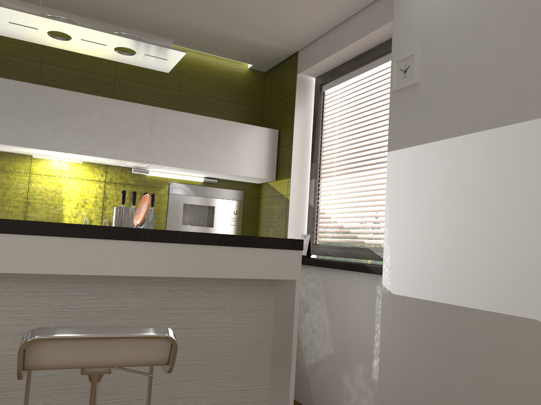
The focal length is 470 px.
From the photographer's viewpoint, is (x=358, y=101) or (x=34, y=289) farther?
(x=358, y=101)

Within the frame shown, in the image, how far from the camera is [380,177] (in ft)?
10.0

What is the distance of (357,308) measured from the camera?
9.32ft

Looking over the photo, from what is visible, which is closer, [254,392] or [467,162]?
[467,162]

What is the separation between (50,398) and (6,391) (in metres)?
0.17

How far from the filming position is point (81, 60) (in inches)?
140

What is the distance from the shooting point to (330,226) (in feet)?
11.5

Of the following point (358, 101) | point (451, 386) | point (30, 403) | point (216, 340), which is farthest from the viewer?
point (358, 101)

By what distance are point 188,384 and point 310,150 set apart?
7.18 feet

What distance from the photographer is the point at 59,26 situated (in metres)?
2.03

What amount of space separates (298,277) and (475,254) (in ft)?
2.61

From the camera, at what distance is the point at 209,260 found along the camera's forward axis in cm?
205

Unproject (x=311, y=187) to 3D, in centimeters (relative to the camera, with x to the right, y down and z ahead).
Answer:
(33, -12, 373)

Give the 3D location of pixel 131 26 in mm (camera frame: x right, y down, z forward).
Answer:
(-1040, -1326, 3515)

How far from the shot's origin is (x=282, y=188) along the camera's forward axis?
12.5ft

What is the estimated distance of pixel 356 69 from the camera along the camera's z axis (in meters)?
3.37

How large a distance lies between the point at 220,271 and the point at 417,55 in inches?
58.0

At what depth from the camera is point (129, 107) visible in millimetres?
3387

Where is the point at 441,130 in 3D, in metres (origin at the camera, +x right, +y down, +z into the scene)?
(0.82, -0.34, 2.24)

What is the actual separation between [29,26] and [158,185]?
186 cm

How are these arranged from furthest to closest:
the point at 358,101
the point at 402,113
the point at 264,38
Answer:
the point at 358,101 > the point at 264,38 > the point at 402,113

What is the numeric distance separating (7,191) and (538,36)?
3295mm
